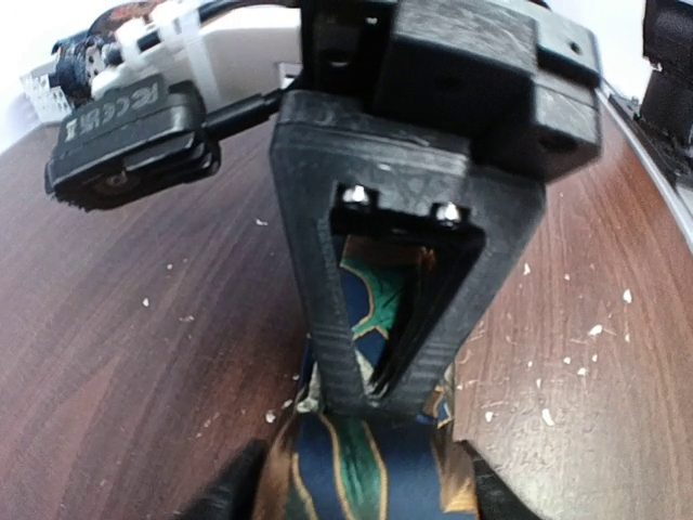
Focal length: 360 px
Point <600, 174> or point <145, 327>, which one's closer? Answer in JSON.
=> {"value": "point <145, 327>"}
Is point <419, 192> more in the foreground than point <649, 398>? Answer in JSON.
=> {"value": true}
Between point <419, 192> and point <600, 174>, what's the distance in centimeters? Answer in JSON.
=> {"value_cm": 21.4}
